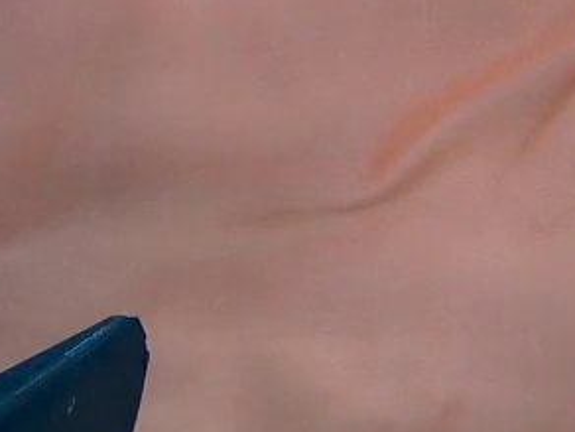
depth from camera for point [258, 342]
It's about 20.0 centimeters away.
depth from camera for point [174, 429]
It's about 20.5 centimeters away.
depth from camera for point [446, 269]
It's about 19.0 centimeters away.
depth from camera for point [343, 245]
It's about 19.4 centimeters away.
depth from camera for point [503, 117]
It's about 18.5 centimeters away.
